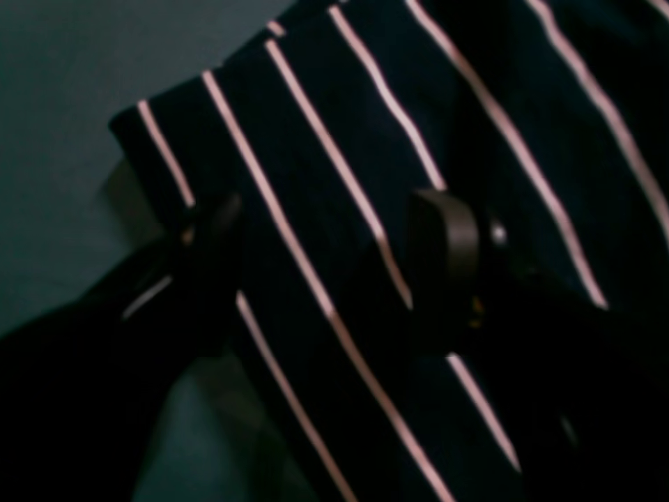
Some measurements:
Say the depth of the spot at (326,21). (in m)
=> 0.152 m
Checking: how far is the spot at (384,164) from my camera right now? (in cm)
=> 15.0 cm
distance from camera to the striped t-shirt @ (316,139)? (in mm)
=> 151 mm
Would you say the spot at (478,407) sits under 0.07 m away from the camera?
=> No
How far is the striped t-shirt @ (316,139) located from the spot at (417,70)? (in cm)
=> 4.8 cm
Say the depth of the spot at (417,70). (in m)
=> 0.150 m
